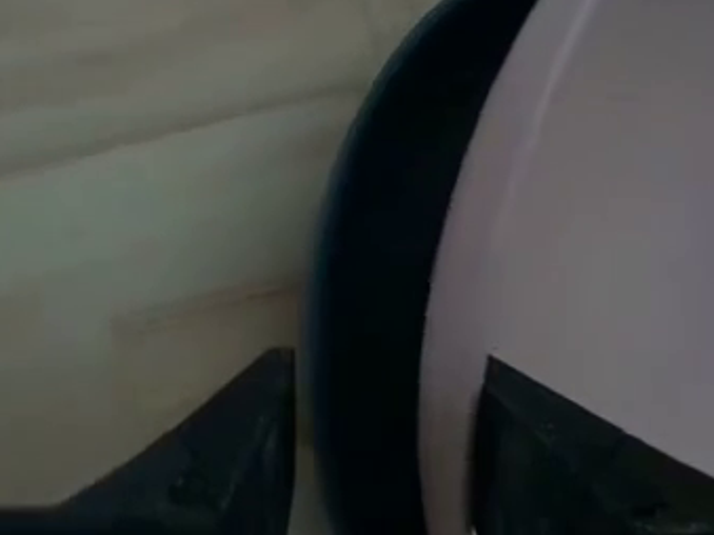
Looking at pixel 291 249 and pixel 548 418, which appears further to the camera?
pixel 291 249

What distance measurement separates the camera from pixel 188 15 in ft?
0.466

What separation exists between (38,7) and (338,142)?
0.068m

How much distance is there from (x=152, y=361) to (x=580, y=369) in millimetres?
87

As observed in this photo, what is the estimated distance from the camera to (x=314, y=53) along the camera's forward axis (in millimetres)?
157

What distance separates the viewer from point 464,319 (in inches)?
3.65

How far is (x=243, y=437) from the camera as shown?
0.073m

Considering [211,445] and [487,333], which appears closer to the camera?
[211,445]

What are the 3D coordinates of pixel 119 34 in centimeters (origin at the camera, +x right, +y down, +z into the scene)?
(-4.8, -4.7, 13.4)

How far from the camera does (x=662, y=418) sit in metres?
0.163

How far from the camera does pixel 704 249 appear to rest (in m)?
0.166

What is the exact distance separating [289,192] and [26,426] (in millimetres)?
71

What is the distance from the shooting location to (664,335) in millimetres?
162

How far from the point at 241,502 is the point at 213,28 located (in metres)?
0.111

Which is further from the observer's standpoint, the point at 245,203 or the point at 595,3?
the point at 245,203

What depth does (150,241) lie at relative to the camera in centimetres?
13.4

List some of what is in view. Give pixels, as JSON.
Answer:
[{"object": "dark plate", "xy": [367, 405]}]

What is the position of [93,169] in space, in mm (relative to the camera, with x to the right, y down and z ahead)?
(-51, -19, 130)
